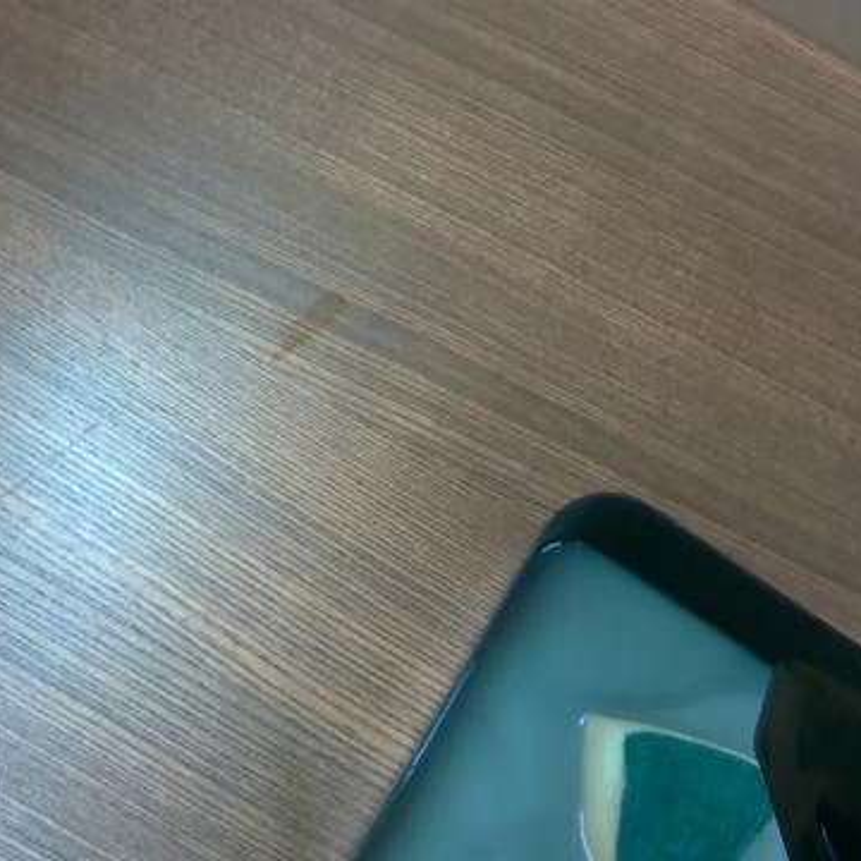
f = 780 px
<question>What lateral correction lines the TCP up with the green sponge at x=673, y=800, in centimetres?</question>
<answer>8.8 cm right</answer>
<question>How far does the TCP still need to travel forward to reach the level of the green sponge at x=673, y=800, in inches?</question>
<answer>about 3.3 in</answer>
